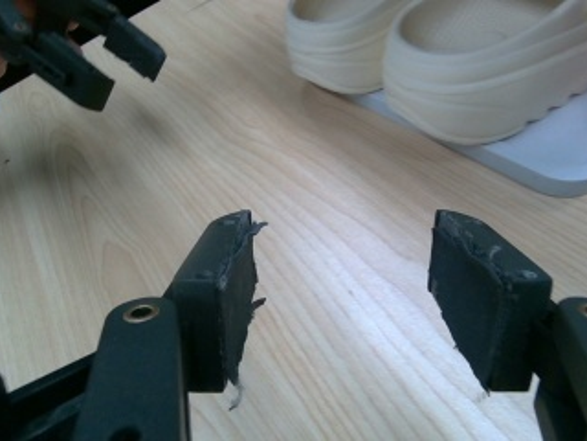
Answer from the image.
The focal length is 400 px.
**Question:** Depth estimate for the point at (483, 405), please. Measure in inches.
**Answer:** 6in

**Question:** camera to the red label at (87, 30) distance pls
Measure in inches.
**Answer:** red label not visible

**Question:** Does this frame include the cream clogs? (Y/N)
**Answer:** Y

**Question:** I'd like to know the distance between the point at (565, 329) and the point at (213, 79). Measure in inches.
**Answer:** 13in

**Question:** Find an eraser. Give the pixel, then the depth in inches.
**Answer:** not visible

